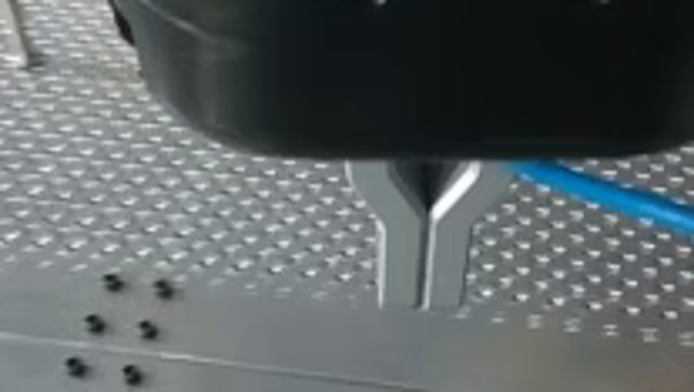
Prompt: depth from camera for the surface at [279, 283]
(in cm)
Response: Approximately 57 centimeters.

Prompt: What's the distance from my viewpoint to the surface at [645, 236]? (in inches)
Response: Approximately 24 inches.

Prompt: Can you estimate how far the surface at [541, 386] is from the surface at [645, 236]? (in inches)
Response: Approximately 5 inches.

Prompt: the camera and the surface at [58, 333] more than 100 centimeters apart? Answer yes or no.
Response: No.

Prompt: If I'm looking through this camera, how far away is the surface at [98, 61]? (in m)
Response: Approximately 0.72 meters.

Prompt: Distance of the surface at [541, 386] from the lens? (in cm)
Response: Approximately 52 centimeters.

